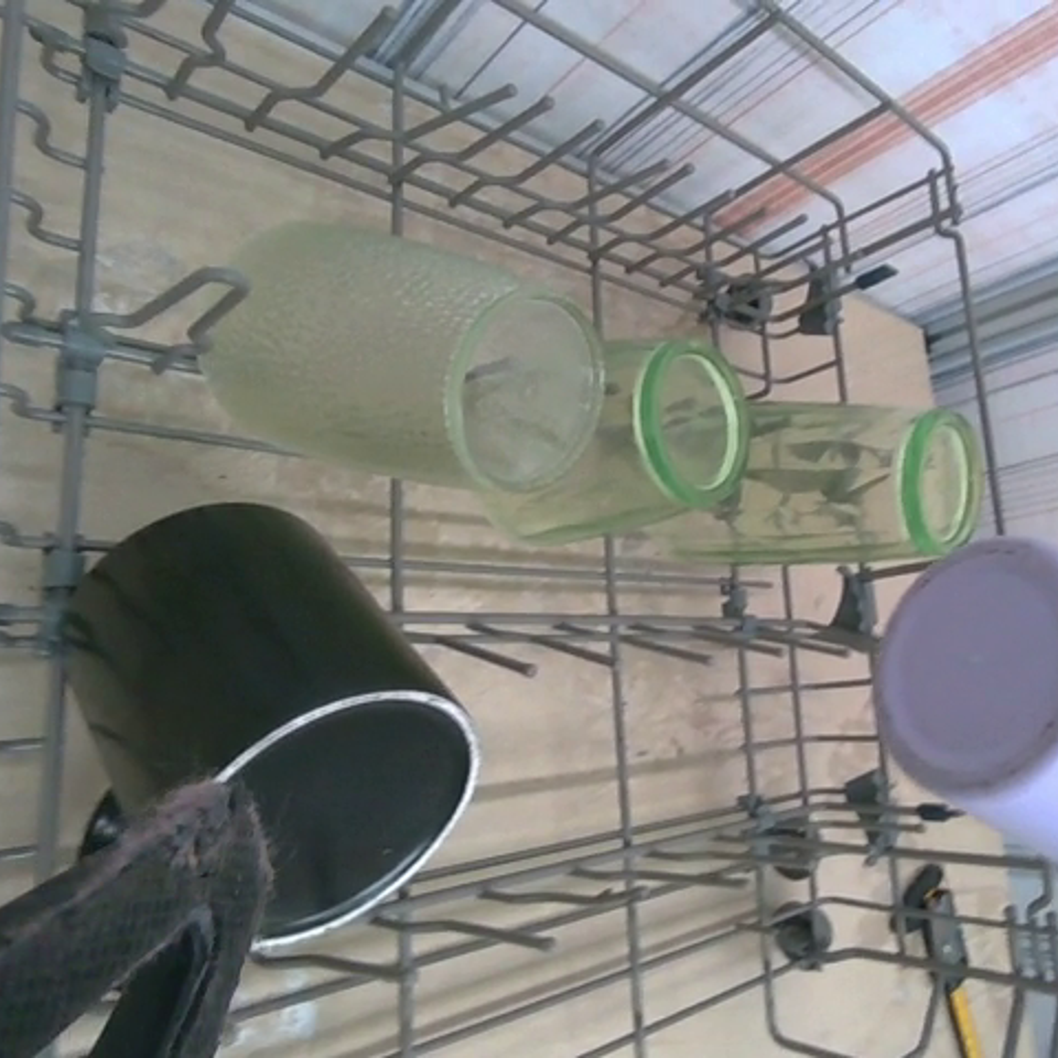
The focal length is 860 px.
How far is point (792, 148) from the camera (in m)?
0.55
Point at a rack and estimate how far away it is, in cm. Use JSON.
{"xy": [87, 89], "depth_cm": 28.1}
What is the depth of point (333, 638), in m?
0.21
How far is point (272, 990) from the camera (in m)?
0.30
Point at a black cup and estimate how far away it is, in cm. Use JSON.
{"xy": [230, 651], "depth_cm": 20.5}
